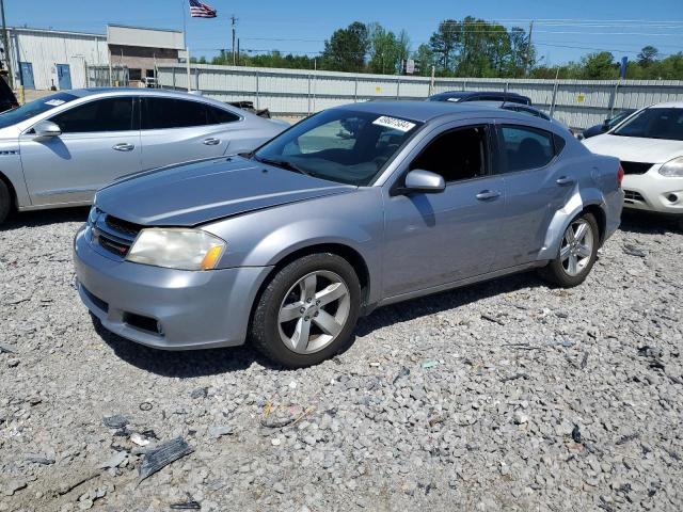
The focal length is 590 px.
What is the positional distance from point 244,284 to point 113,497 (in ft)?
4.12

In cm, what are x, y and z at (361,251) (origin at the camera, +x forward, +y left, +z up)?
(378, -13, 3)

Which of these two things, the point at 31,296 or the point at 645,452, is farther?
the point at 31,296

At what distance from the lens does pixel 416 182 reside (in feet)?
12.7

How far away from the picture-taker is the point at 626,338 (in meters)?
4.57

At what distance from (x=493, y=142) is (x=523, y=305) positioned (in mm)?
1464

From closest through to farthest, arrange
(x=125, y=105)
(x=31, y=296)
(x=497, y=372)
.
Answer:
(x=497, y=372) → (x=31, y=296) → (x=125, y=105)

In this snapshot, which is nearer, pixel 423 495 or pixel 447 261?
pixel 423 495

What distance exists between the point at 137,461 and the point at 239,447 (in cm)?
50

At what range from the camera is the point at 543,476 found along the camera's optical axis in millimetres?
2938

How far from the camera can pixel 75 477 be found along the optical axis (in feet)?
9.06

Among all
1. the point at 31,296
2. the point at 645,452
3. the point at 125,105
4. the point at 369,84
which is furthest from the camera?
the point at 369,84

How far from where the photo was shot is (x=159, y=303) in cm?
326

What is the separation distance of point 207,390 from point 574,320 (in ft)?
9.99

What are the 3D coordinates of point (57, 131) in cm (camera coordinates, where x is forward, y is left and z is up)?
(635, 305, 133)

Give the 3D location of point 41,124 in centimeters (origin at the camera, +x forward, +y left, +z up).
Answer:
(635, 322, 141)

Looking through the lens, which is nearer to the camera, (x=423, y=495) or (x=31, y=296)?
(x=423, y=495)

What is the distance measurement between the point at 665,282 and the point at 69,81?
64.4 m

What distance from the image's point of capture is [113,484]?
2.72 metres

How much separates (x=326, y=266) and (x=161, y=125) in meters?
4.47

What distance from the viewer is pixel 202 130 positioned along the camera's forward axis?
7.41 meters

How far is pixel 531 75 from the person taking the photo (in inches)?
3034

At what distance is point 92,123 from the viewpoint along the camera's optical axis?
6.77 meters
